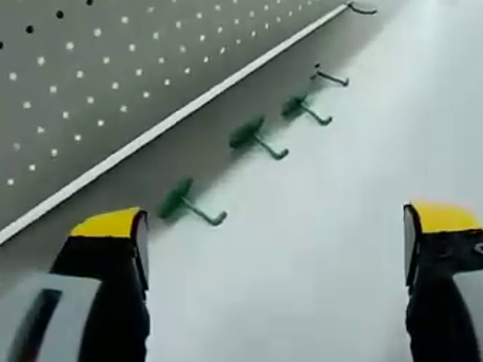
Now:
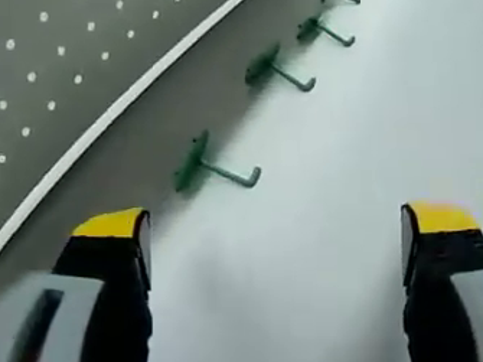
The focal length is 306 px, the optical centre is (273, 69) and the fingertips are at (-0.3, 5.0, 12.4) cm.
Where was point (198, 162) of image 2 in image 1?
[180, 200]
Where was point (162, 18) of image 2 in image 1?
[172, 85]
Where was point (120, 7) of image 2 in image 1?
[139, 74]
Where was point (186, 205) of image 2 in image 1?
[164, 233]
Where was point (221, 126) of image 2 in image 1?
[202, 177]
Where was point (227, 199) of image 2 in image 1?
[197, 233]
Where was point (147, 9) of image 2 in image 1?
[162, 77]
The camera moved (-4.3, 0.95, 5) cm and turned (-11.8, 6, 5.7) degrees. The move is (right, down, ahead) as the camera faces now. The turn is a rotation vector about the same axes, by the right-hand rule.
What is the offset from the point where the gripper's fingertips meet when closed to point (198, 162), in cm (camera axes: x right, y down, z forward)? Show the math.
In image 1: (180, 200)
Lens distortion: too large to triangulate
Depth ≈ 18.2 cm
Right of the camera ≈ -4.7 cm
Down from the camera ≈ 5.9 cm
Offset = (right, down, depth) - fingertips = (-4.7, 5.9, 18.2) - (-0.3, 5.0, 12.4) = (-4.4, 0.9, 5.8) cm
Between the fingers? no
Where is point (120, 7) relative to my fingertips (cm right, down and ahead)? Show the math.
In image 1: (139, 74)
Lens distortion: too large to triangulate
Depth ≈ 18.8 cm
Right of the camera ≈ -10.5 cm
Down from the camera ≈ -4.2 cm
Offset = (right, down, depth) - fingertips = (-10.5, -4.2, 18.8) - (-0.3, 5.0, 12.4) = (-10.2, -9.2, 6.4) cm
Between the fingers? no
